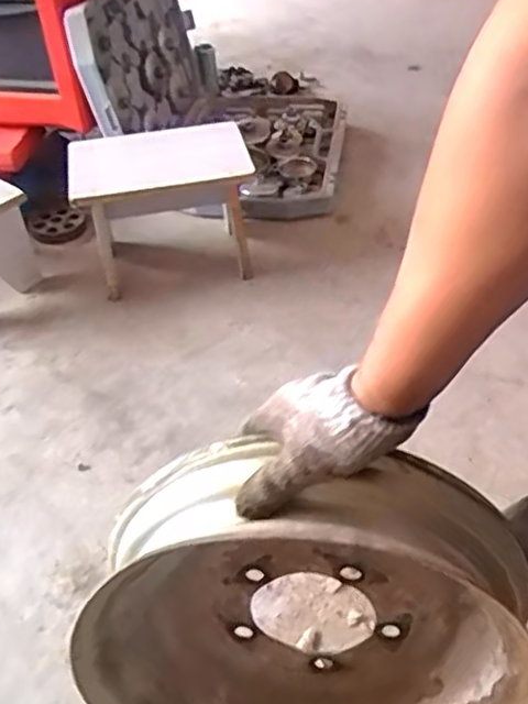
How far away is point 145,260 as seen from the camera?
1392 mm

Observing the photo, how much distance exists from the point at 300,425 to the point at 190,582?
223 mm

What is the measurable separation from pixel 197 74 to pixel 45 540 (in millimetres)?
1341

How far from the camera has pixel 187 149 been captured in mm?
1219

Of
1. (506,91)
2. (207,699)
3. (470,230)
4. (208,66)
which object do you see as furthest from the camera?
(208,66)

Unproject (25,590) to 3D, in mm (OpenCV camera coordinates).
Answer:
(-286, 286, 884)

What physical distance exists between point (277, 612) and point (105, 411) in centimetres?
41.0

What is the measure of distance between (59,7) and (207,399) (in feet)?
2.52

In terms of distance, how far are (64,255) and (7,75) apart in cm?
38.8

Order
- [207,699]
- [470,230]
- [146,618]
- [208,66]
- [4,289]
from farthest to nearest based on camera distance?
[208,66] → [4,289] → [207,699] → [146,618] → [470,230]

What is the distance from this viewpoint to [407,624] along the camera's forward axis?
0.62m

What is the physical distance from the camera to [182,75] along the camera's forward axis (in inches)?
68.65

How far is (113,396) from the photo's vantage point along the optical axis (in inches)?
43.44

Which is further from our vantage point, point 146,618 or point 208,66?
point 208,66

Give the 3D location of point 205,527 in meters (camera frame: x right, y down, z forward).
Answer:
(-0.045, 0.135, 0.556)

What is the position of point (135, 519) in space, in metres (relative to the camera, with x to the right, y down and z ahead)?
(-0.105, 0.138, 0.601)

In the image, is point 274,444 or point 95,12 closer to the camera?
point 274,444

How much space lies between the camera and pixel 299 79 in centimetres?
198.1

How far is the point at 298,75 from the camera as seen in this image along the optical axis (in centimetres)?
200.3

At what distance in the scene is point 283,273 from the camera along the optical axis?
1.30 meters

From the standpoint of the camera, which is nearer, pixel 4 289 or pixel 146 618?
pixel 146 618

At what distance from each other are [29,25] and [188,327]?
0.73 m

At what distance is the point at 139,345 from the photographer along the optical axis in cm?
118.7
